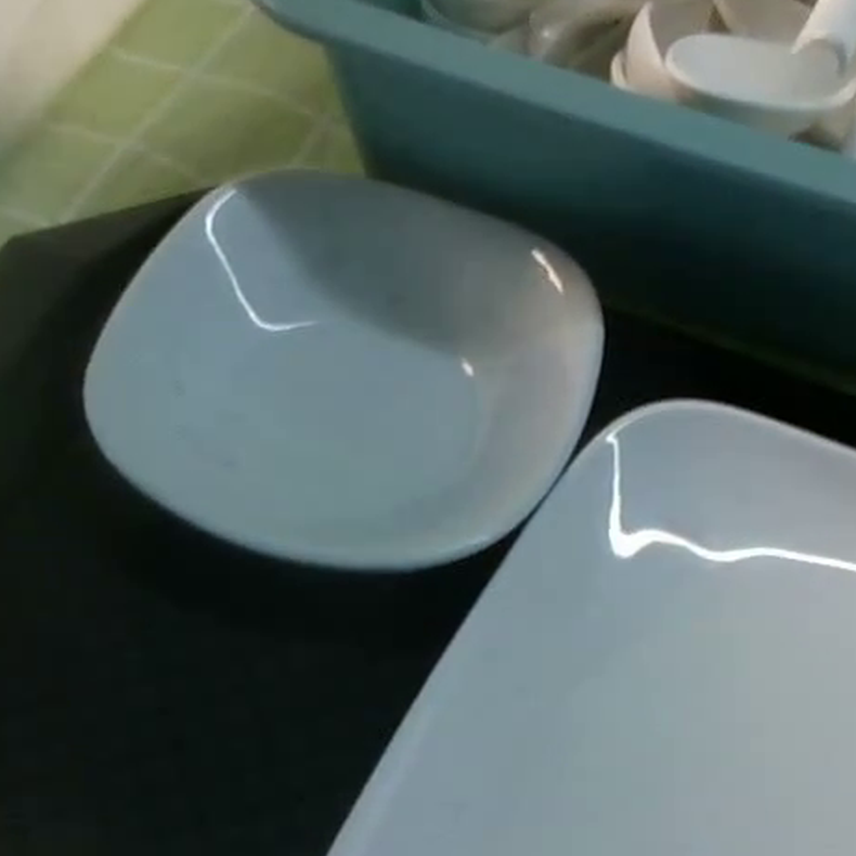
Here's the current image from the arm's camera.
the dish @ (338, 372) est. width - 5.1 inches.
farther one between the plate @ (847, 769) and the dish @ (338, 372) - The dish.
